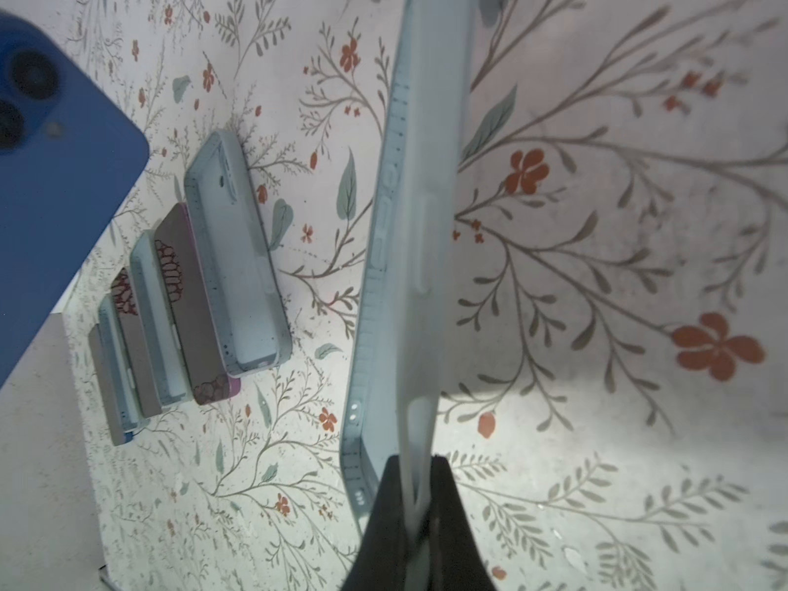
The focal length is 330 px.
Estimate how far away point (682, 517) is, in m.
0.102
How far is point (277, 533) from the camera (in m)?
0.238
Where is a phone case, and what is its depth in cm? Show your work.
Pixel: (249, 321)
Edge pixels: (203, 145), (262, 369)
Apparent span = sqrt((262 - 203)^2 + (369 - 145)^2) = 232 px
Actual span ≈ 15.4 cm
Distance from the camera = focal length * actual span / apparent span = 330 * 15.4 / 232 = 21.9 cm
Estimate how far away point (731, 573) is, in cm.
9.7
